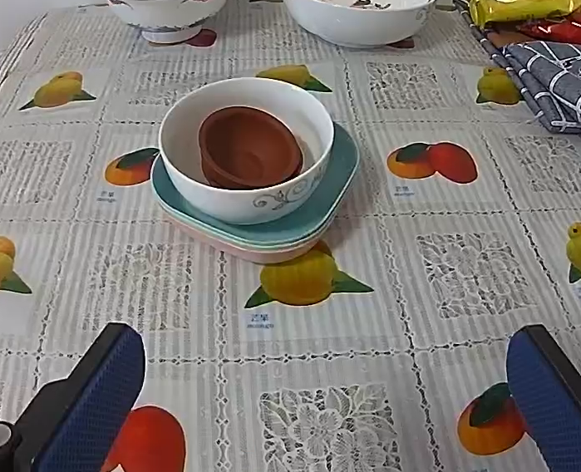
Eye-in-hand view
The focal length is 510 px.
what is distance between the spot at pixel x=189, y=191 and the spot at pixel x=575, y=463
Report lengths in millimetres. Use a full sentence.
The direct distance between the spot at pixel x=189, y=191 and the spot at pixel x=575, y=463 works out to 283 mm.
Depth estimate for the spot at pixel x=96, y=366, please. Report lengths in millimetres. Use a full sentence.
From the viewpoint of this photo, the spot at pixel x=96, y=366 is 94 mm away.
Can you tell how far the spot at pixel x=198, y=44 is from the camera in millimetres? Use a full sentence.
The z-distance from the camera to the spot at pixel x=198, y=44 is 567 mm.
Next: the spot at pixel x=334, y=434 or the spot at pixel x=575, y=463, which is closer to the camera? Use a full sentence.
In the depth comparison of the spot at pixel x=334, y=434 and the spot at pixel x=575, y=463, the closer one is the spot at pixel x=575, y=463.
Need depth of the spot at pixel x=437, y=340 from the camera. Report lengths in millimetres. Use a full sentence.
Measured from the camera, the spot at pixel x=437, y=340 is 327 mm away.
